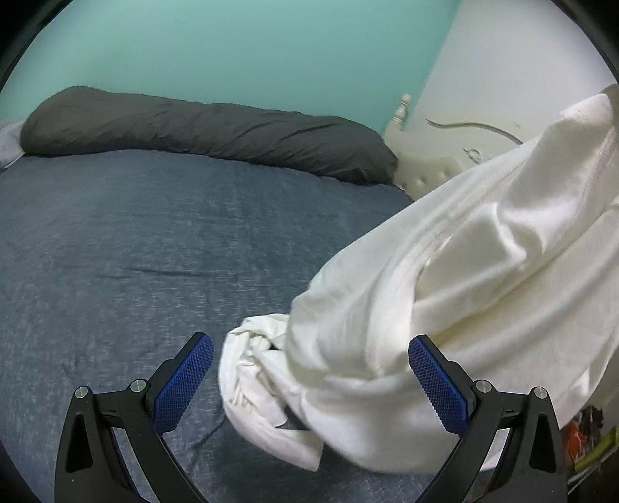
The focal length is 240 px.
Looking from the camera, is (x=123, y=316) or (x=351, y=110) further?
(x=351, y=110)

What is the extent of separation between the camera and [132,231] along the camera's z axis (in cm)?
38.7

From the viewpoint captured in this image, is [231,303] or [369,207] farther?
[369,207]

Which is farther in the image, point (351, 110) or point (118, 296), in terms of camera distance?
point (351, 110)

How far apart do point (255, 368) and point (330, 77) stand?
1270mm

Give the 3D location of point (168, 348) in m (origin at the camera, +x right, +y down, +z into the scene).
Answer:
(-0.190, 0.115, 0.265)

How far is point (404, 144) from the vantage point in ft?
3.63

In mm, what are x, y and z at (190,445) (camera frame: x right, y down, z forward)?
(-134, 206, 184)

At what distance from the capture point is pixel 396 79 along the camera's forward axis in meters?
0.98

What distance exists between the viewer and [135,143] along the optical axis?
601 mm

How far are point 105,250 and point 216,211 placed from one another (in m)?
0.29

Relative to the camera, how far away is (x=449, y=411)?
2.55 inches

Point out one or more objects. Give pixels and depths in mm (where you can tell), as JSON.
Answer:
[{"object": "white garment", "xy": [464, 271]}, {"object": "blue bed cover", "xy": [135, 252], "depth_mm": 356}]

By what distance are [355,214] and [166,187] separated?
614 mm

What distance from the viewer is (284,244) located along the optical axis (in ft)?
1.77

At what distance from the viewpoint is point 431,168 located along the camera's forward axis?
37.56 inches

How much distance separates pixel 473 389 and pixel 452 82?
1.37 m

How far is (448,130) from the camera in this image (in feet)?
2.83
